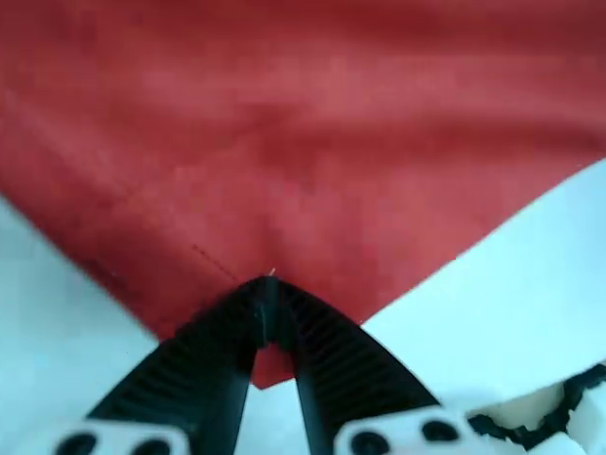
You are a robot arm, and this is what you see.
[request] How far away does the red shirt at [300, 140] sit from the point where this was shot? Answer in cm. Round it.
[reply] Around 12 centimetres
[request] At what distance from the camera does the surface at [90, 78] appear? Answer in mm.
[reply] Around 104 millimetres
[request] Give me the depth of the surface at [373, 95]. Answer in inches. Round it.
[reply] Around 5 inches
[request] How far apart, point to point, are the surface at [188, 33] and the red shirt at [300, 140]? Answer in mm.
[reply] Around 37 millimetres
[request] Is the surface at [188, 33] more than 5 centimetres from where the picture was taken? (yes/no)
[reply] Yes
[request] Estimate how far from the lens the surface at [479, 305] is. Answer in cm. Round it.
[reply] Around 16 centimetres
